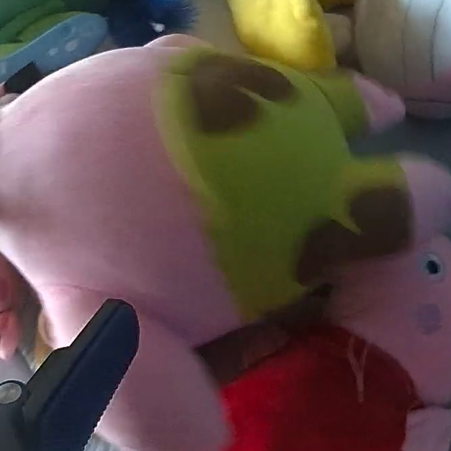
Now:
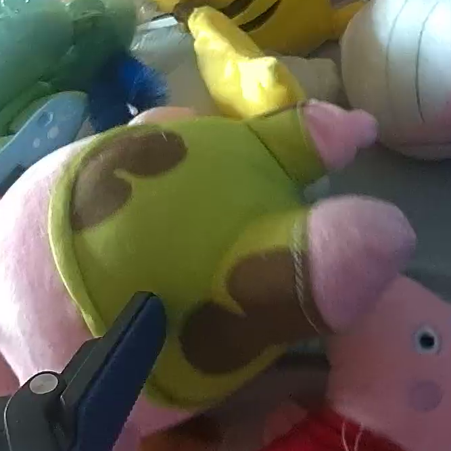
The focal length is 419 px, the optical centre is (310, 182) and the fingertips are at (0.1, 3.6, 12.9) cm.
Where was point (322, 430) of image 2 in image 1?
[327, 344]
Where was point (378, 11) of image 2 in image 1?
out of view
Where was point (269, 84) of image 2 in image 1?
[301, 15]
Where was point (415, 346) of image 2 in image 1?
[422, 270]
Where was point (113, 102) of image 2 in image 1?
[135, 24]
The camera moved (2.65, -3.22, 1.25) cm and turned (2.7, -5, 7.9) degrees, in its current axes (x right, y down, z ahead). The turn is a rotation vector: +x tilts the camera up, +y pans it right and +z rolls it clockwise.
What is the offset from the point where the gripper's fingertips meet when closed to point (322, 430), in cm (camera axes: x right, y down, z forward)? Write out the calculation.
Match in image 1: (327, 344)
Lens distortion: too large to triangulate
Depth by eye ≈ 16.4 cm
Right of the camera ≈ 0.5 cm
Down from the camera ≈ 11.1 cm
From the fingertips = (right, down, depth) − fingertips = (0.5, 11.1, 16.4) − (0.1, 3.6, 12.9) = (0.4, 7.5, 3.5) cm
Between the fingers? no
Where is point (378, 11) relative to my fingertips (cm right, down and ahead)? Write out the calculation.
Match in image 1: out of view, so can't triangulate
Depth by eye ≈ 26.7 cm
Right of the camera ≈ 4.7 cm
Down from the camera ≈ -11.7 cm
From the fingertips = (right, down, depth) − fingertips = (4.7, -11.7, 26.7) − (0.1, 3.6, 12.9) = (4.6, -15.3, 13.8) cm
Between the fingers? no
